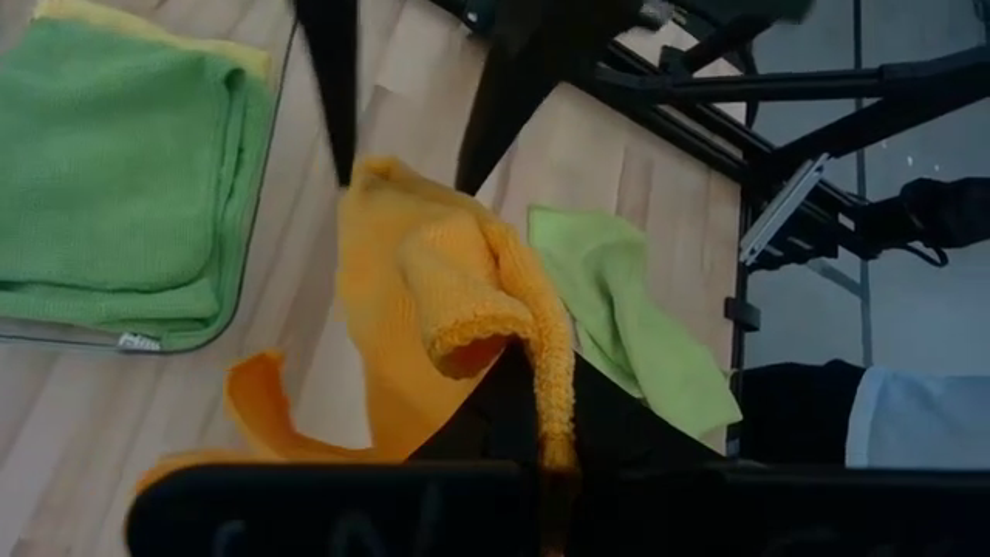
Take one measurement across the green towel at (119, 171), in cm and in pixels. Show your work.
Real span ~ 18.3 cm
Edges: (90, 326), (145, 42)
Span in the image = sqrt((145 - 90)**2 + (326 - 42)**2) = 289 px
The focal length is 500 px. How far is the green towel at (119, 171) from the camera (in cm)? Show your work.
Distance = focal length * real span / span in the image = 500 * 18.3 / 289 = 31.7 cm
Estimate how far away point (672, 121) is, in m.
0.61
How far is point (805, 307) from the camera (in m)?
2.12
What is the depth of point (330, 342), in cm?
38.0
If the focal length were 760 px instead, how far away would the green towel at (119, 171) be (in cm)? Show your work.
Distance = focal length * real span / span in the image = 760 * 18.3 / 289 = 48.1 cm
